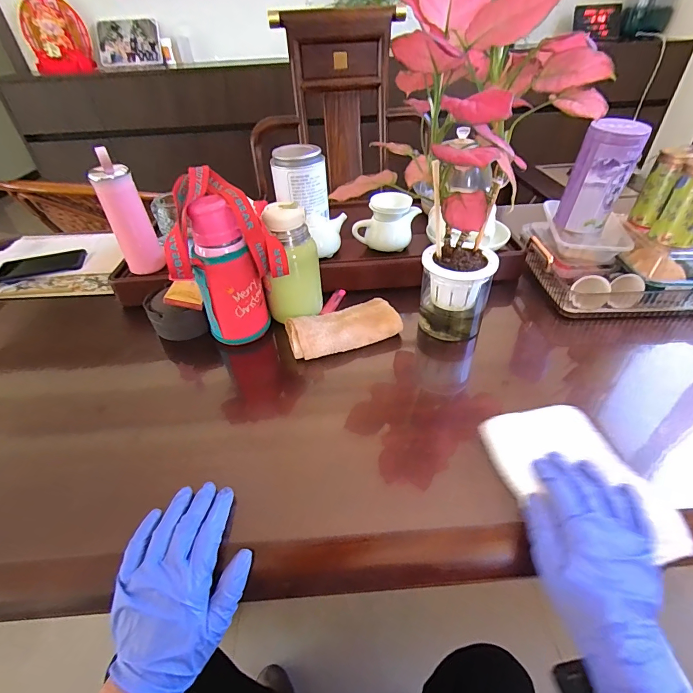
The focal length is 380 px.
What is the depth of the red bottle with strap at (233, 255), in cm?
56.4
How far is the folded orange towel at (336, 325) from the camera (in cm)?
58.9
